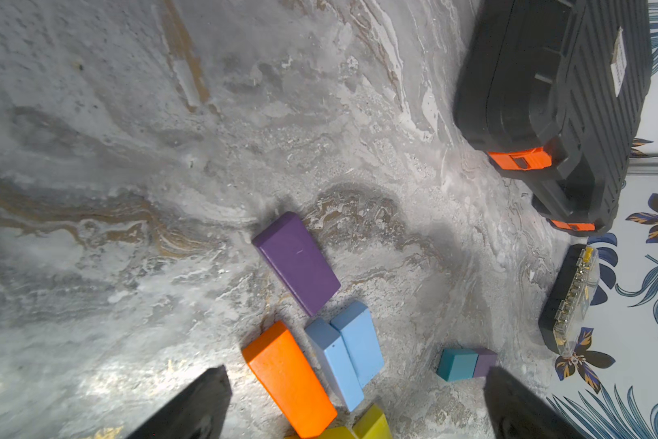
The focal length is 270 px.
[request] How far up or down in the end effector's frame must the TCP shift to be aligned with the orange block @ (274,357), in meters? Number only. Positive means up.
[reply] -0.052
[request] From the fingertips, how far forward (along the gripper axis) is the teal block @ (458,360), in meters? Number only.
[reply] 0.152
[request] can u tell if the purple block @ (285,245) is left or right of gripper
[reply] left
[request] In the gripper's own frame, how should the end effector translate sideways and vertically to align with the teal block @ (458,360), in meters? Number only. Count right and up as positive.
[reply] 0.116, -0.176
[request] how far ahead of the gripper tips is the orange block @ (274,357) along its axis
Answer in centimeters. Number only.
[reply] 5.4
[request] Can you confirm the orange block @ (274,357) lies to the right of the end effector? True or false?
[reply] false
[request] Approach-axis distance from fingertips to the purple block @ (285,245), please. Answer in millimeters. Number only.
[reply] 76
